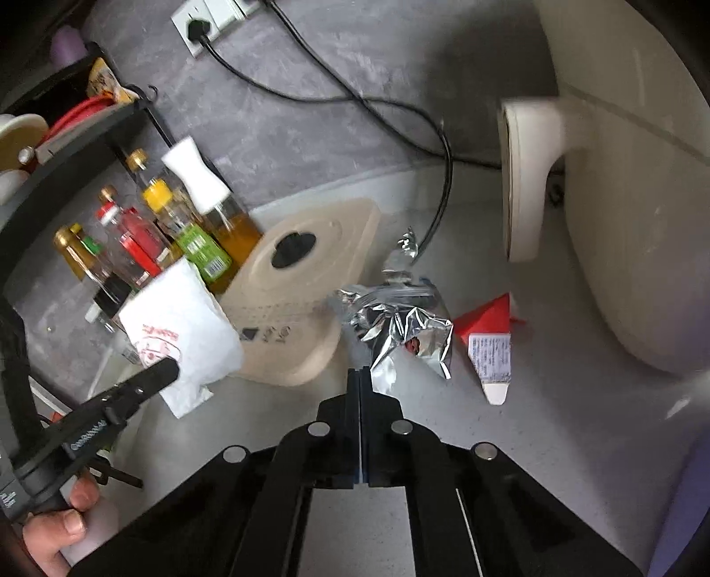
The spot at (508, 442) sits 119 millimeters from the camera.
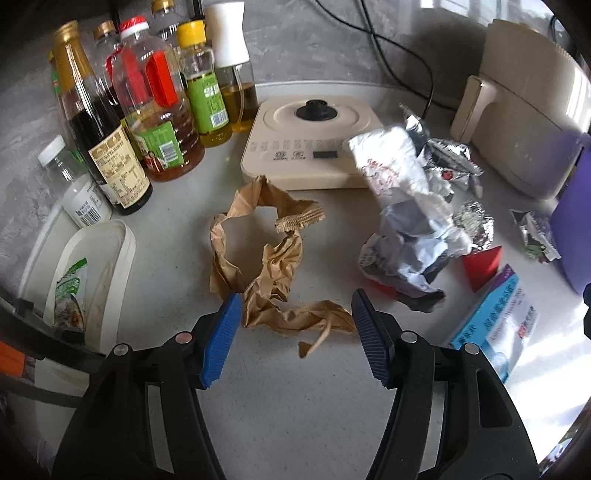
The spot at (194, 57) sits 192 millimeters from the camera.
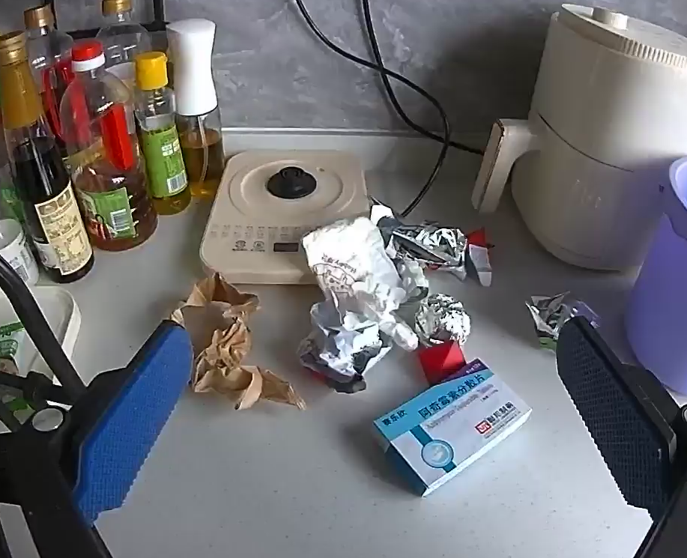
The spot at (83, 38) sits 437 millimeters from the camera.
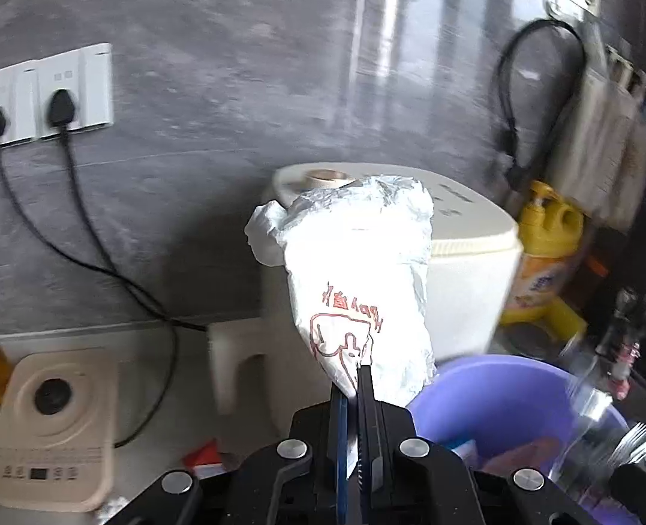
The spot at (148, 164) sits 353 millimeters from the camera.
